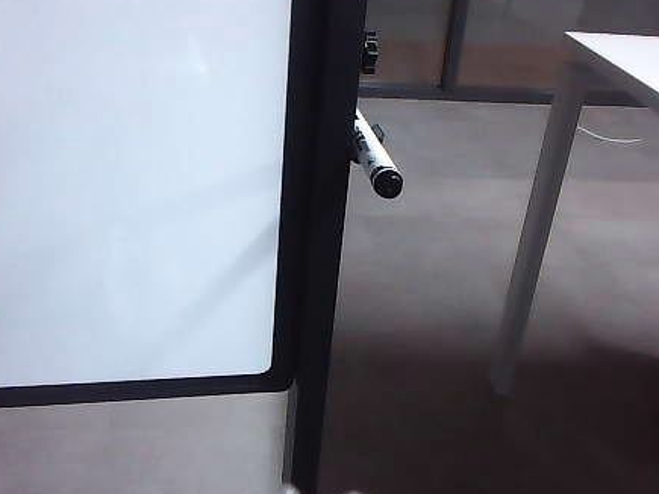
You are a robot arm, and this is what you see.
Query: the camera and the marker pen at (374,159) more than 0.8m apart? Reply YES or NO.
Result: NO
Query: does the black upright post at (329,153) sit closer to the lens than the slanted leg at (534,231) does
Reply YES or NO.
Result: YES
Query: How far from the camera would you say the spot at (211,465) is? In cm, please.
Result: approx. 126.0cm
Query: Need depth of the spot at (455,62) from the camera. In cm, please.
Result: approx. 306.9cm
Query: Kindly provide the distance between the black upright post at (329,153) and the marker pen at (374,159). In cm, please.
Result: approx. 3.9cm
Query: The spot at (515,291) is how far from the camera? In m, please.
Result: approx. 1.361m
